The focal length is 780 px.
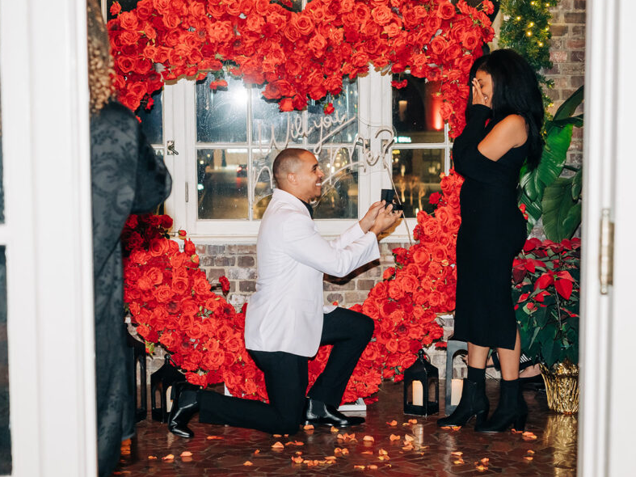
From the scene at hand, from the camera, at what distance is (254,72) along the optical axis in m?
3.92

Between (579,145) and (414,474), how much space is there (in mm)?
2589

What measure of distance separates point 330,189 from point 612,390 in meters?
3.52

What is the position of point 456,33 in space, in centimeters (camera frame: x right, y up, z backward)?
(67, 100, -379)

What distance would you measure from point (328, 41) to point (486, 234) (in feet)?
3.97

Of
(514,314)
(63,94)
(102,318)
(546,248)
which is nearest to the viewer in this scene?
(63,94)

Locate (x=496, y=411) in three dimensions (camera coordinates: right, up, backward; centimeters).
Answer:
(86, -84, -376)

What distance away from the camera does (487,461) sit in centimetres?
334

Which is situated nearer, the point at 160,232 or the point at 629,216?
the point at 629,216

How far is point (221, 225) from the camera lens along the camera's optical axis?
4.90 meters

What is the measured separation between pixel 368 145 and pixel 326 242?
4.84 ft

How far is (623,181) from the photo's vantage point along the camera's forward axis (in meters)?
1.47

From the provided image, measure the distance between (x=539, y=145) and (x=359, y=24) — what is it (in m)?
1.03

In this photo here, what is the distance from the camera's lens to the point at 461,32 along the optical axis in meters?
3.78

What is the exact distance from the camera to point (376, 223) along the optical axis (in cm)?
363

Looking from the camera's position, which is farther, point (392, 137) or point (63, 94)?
point (392, 137)

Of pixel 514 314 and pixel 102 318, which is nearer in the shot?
pixel 102 318

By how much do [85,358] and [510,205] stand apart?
2.48m

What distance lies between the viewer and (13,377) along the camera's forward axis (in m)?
1.48

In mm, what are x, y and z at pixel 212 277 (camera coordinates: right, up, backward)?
(-668, -247, -4901)

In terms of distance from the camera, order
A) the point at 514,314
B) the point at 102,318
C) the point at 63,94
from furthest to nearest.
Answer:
the point at 514,314
the point at 102,318
the point at 63,94

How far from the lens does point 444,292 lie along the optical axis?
3.90 m

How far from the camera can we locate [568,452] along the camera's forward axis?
3467mm
